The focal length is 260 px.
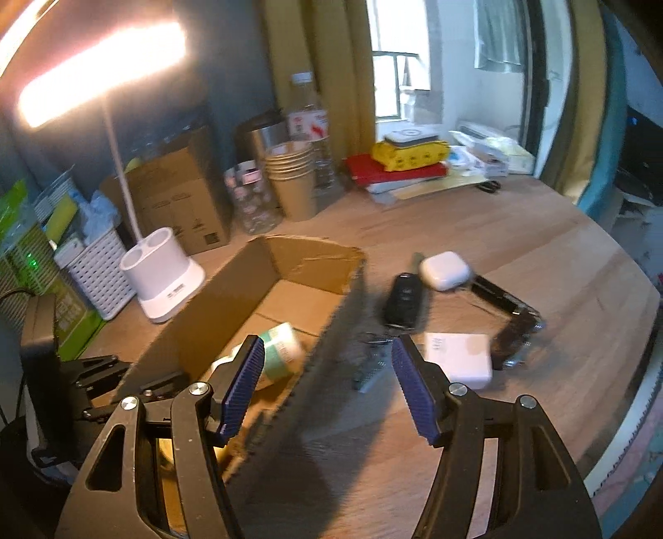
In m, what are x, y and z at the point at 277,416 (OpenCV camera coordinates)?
(-0.029, 0.084, 0.130)

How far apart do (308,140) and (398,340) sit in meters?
0.364

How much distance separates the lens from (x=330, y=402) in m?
0.195

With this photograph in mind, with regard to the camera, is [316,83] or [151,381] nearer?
[151,381]

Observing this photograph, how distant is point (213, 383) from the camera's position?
78 mm

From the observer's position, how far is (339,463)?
0.156m

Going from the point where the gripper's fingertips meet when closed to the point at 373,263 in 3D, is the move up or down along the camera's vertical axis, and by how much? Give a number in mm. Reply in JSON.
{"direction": "up", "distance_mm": 47}

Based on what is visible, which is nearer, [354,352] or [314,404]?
[314,404]

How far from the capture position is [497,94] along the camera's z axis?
58.65 inches

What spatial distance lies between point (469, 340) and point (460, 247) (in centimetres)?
15.9

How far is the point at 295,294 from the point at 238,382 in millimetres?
201

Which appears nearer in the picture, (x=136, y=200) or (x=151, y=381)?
(x=151, y=381)

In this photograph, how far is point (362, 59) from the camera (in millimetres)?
328

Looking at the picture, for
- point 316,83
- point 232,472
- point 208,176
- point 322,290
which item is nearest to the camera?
point 232,472

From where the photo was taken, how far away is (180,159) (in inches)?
10.15

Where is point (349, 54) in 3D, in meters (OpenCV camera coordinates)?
(0.039, -0.372, 0.321)

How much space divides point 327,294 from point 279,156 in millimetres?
195

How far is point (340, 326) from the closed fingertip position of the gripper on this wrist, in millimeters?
68

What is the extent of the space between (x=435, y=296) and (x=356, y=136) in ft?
1.170

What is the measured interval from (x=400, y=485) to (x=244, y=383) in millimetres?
153

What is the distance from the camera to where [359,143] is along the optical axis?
0.466 metres

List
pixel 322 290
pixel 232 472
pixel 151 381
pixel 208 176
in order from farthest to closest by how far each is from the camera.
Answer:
pixel 208 176, pixel 322 290, pixel 151 381, pixel 232 472

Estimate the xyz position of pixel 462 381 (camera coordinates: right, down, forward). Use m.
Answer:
(0.106, 0.086, 0.167)

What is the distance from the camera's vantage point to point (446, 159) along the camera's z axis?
0.433 m

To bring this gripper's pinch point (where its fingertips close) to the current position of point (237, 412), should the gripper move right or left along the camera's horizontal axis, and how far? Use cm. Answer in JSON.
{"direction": "left", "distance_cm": 3.2}

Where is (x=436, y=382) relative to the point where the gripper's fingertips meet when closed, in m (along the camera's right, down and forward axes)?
(0.037, 0.002, -0.051)

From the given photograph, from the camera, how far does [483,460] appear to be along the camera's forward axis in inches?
5.19
